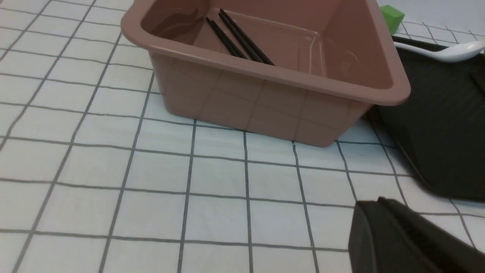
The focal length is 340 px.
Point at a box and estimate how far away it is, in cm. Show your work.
Position in the image: (265, 102)
Edge pixels: (155, 73), (405, 73)
Size in the image = 405 - 155 = 250 px
Physical size ≈ 20.3 cm
Depth = focal length · physical size / size in the image = 340 · 20.3 / 250 = 27.6 cm
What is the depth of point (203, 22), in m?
0.458
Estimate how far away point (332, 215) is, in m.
0.275
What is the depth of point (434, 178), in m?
0.315
